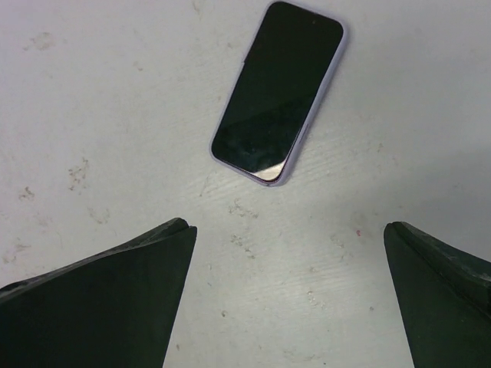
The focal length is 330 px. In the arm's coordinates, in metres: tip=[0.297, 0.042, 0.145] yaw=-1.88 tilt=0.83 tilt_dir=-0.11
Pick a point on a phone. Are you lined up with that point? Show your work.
Phone: pixel (293, 57)
Where the gripper would land if lowered vertically: (325, 194)
Offset right in the picture: about -0.025 m
Offset up in the picture: about 0.116 m
Picture right, in the arm's axes = (cos(yaw), sin(yaw)) = (cos(-1.88), sin(-1.88)) = (-0.304, -0.953)
Picture up, in the arm's axes = (-sin(yaw), cos(yaw)) = (0.953, -0.304)
Move = offset right * picture right + offset up * picture up = -0.025 * (-0.304, -0.953) + 0.116 * (0.953, -0.304) = (0.118, -0.011) m
New position = tip + move = (0.297, 0.042) + (0.118, -0.011) = (0.415, 0.031) m
Distance to move = sqrt(0.118^2 + (-0.011)^2) = 0.119 m
Lined up (within 0.02 m)? 0.119 >= 0.02, so no
